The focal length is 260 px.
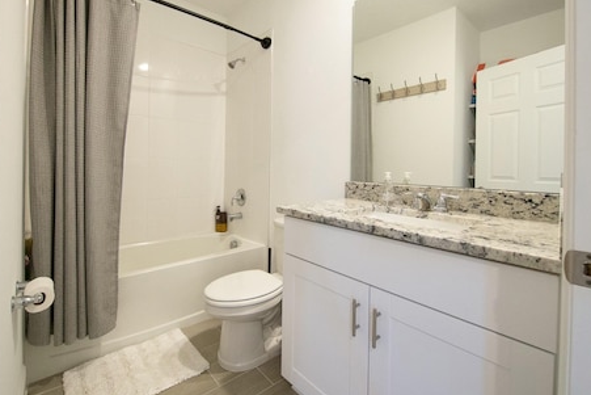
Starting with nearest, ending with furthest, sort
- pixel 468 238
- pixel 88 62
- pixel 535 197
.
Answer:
pixel 468 238
pixel 535 197
pixel 88 62

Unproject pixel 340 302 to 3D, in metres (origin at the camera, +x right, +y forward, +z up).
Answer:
(0.15, 1.02, -0.38)

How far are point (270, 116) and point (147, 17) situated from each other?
1.26m

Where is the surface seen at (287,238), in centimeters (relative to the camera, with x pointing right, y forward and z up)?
(-5, 121, -17)

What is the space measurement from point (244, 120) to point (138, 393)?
1869mm

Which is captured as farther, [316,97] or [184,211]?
[184,211]

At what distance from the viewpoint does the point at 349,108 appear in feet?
4.97

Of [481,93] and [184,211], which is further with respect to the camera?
[184,211]

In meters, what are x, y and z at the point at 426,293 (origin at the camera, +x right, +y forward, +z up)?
(0.36, 0.80, -0.26)

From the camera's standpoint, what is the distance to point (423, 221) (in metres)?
1.14

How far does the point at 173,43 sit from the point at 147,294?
1937mm

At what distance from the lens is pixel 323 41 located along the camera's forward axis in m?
1.58

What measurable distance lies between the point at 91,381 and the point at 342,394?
121cm

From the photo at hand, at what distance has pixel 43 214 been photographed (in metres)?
1.15

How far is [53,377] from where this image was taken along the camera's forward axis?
1300mm

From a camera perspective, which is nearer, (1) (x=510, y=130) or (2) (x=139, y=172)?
(1) (x=510, y=130)

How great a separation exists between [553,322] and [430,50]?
1.19m

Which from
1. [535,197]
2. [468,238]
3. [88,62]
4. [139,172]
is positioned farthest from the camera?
[139,172]

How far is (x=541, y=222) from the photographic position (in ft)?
3.33

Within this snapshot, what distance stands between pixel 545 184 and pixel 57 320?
2.18 meters

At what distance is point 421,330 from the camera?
83 cm

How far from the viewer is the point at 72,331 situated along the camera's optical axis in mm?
1264

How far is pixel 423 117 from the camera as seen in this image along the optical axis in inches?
52.6
